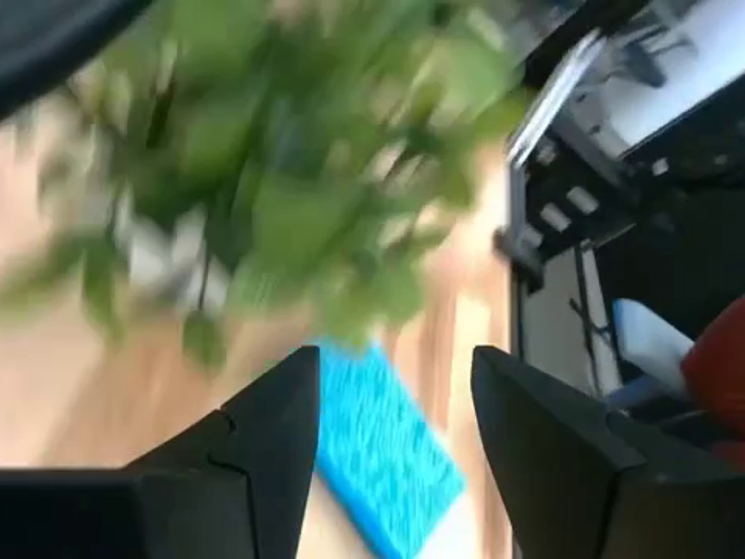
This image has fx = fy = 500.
> How far away from the viewer does the sponge at (390, 457) sit? Tell me briefly.
I'd say 23.2 centimetres.
